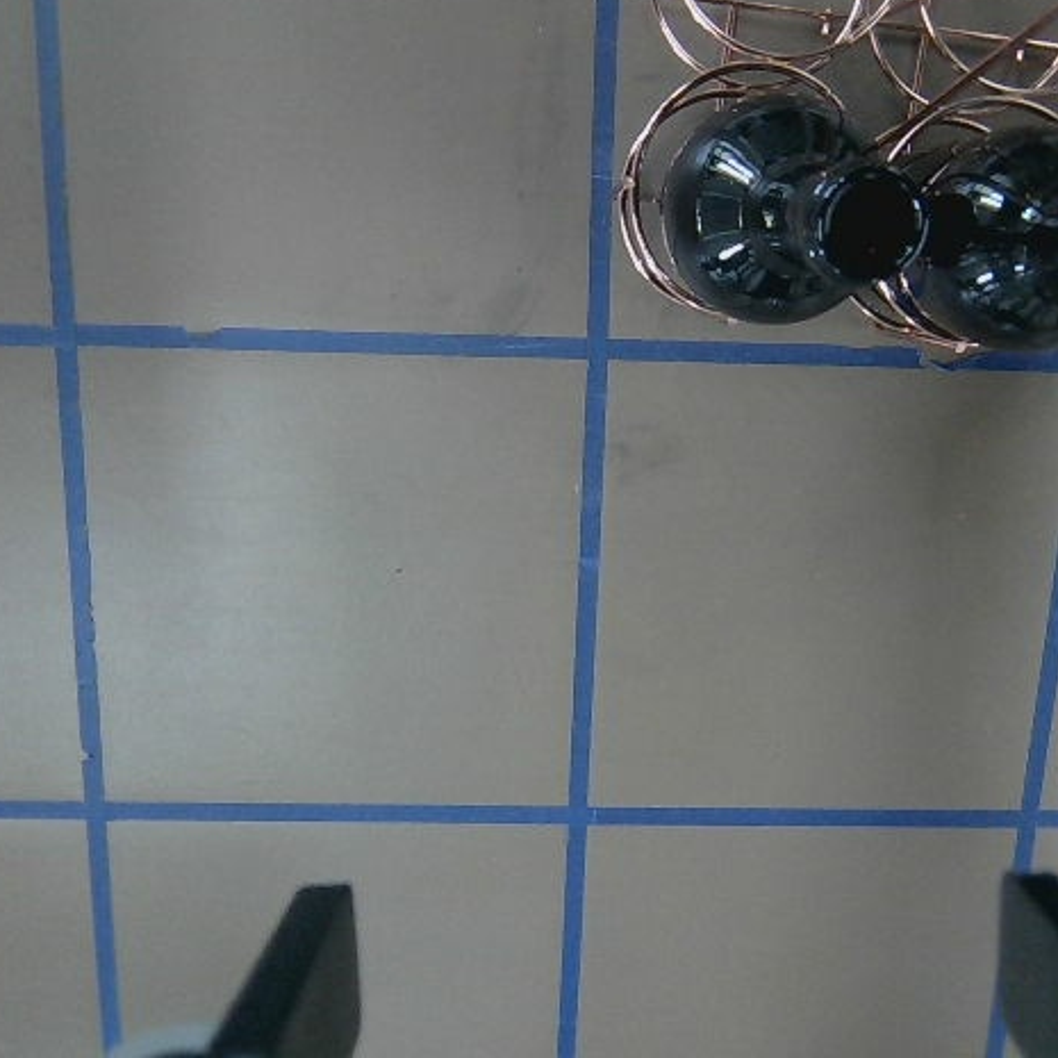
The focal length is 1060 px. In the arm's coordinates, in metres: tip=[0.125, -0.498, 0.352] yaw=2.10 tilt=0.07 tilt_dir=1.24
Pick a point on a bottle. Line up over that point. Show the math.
Bottle: at (781, 215)
Going straight down, the gripper lands at: (588, 520)
Gap right in the image ~ 0.050 m
Gap up in the image ~ 0.119 m
Image right, in the arm's axes = (cos(yaw), sin(yaw)) = (cos(2.10), sin(2.10)) = (-0.505, 0.863)
Image up, in the arm's axes = (-sin(yaw), cos(yaw)) = (-0.863, -0.505)
Move = gap right * image right + gap up * image up = 0.050 * (-0.505, 0.863) + 0.119 * (-0.863, -0.505) = (-0.128, -0.017) m
New position = tip + move = (0.125, -0.498) + (-0.128, -0.017) = (-0.003, -0.515) m
Distance to move = sqrt((-0.128)**2 + (-0.017)**2) = 0.129 m
Lined up before moving (within 0.02 m)? 0.129 >= 0.02, so no
